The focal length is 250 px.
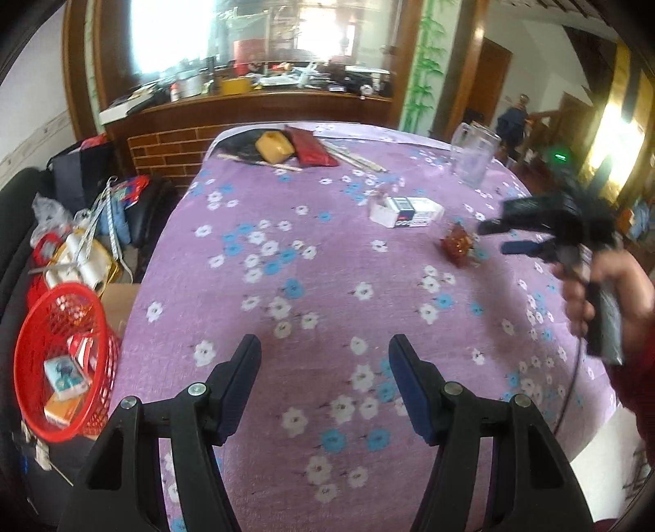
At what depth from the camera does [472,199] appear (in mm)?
477

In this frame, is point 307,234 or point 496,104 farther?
point 496,104

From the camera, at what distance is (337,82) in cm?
68.3

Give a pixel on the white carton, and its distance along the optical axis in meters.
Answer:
[405,211], 0.350 meters

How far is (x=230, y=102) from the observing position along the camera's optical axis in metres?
0.66

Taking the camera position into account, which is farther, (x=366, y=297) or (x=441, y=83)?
(x=441, y=83)

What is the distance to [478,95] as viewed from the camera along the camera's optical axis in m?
3.06

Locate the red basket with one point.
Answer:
(62, 368)

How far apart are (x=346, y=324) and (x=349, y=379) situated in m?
0.06

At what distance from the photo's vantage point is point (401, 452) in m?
0.18

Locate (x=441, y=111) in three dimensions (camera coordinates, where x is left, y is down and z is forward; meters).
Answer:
(-0.489, -0.685, 0.820)

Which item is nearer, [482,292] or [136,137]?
[482,292]

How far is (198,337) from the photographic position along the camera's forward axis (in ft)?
0.76

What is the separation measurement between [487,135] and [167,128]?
3.423ft

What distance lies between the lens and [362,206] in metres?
0.39

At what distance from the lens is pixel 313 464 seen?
0.17 metres

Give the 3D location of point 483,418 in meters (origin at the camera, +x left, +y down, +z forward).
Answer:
(-0.052, 0.048, 0.061)

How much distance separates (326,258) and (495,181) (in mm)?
590

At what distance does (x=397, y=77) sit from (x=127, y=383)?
1032 millimetres
